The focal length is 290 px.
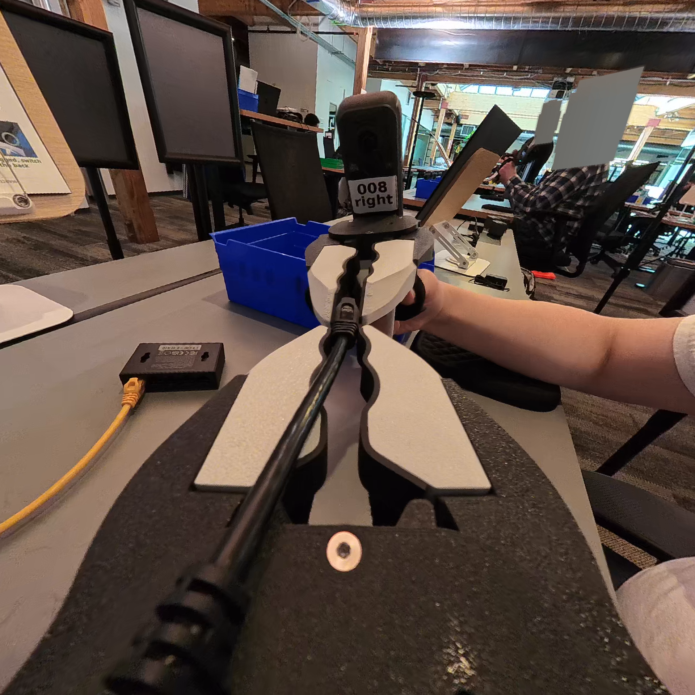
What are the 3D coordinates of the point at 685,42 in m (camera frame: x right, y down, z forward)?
(4.312, -3.892, 3.717)

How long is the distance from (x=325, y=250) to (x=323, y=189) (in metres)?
1.457

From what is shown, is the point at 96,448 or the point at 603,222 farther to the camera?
the point at 603,222

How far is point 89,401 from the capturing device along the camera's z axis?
10.54 inches

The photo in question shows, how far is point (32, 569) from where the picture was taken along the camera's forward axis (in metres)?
0.165

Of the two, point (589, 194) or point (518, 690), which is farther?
point (589, 194)

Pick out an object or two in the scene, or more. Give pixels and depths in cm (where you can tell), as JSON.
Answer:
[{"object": "table", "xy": [56, 383], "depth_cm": 28.0}, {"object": "black ethernet cord", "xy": [300, 425]}, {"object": "switch", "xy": [173, 365], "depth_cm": 28.7}]

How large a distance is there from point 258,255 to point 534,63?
648.3 centimetres

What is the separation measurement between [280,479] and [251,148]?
327.2 centimetres

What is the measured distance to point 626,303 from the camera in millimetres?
2890

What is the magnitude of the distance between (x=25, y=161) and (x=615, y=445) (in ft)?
6.314

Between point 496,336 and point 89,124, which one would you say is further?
point 89,124

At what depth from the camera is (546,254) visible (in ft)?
6.292

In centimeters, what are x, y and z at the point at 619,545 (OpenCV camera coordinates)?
(84.0, 61.2, 90.1)

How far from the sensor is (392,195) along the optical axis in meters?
0.240

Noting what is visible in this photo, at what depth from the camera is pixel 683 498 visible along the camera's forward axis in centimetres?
111.7

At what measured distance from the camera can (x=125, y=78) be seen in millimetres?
3604

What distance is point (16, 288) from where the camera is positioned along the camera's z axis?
1.348 feet
